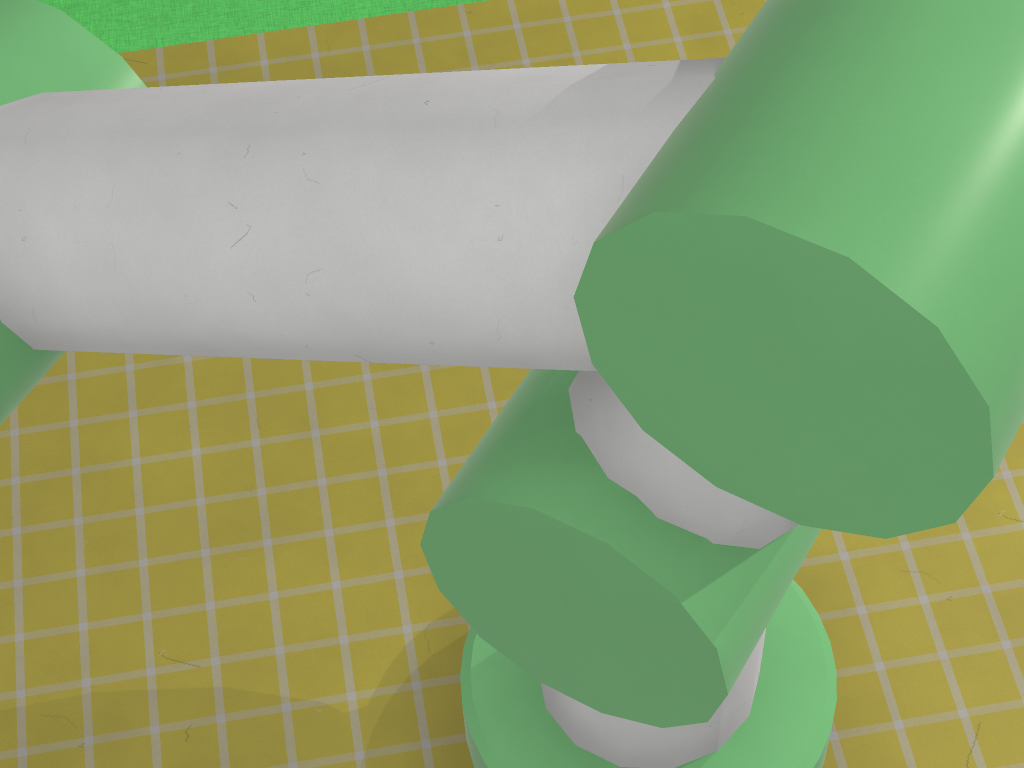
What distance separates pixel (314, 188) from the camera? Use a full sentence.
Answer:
The depth at pixel (314, 188) is 20.5 inches.
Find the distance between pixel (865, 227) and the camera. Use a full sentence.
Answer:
The z-distance from the camera to pixel (865, 227) is 16.3 inches.
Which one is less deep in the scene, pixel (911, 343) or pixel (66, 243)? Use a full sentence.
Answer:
Comparing pixel (911, 343) with pixel (66, 243), the nearer to the camera is pixel (911, 343).
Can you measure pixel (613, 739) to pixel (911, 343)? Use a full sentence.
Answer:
The actual distance between pixel (613, 739) and pixel (911, 343) is close to 12.1 inches.
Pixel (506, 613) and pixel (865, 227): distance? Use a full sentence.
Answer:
The segment joining pixel (506, 613) and pixel (865, 227) has a length of 9.6 inches.
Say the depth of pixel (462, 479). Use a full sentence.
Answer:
Pixel (462, 479) appears at a camera distance of 23.3 inches.
